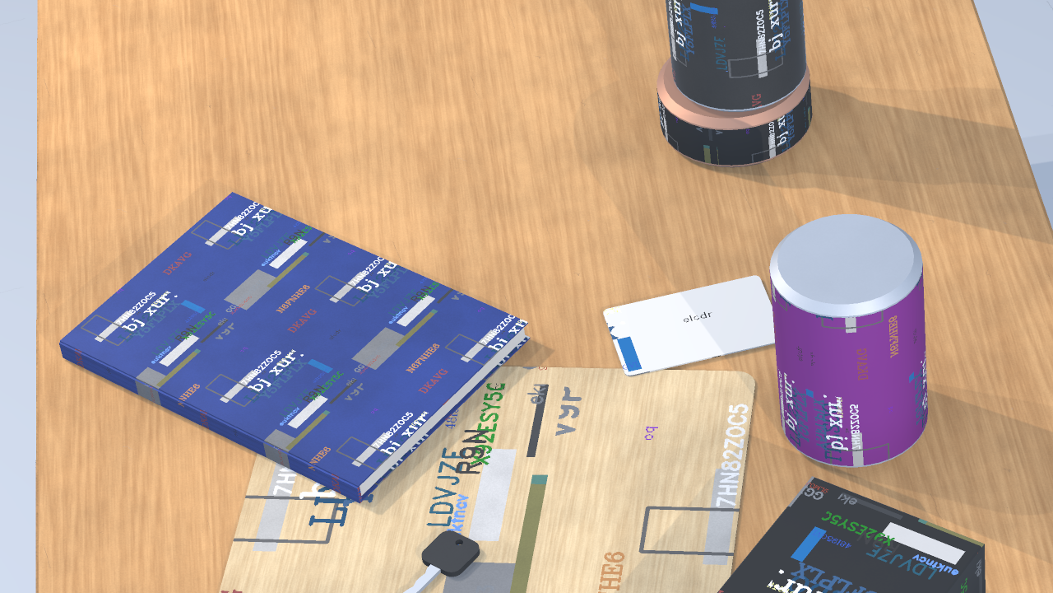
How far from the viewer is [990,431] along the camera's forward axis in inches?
67.17

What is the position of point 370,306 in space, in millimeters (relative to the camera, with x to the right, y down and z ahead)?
(-83, 5, 1805)

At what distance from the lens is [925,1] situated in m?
1.972

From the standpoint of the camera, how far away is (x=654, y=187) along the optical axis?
187.4 cm

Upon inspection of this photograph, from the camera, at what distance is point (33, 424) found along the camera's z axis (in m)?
2.873

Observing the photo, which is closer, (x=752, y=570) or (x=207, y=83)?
(x=752, y=570)

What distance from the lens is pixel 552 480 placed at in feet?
5.614

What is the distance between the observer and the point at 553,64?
6.446 feet

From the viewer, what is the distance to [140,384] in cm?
178.2

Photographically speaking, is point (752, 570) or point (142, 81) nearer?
point (752, 570)

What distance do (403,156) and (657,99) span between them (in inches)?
5.84

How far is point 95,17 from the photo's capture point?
2.045 m

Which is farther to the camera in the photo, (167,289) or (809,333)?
(167,289)

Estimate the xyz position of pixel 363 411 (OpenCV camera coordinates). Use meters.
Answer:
(-0.084, 0.059, 1.746)

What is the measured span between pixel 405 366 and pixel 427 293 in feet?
0.184

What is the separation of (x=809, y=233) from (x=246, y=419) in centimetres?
31.0

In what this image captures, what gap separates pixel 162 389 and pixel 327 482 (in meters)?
0.114
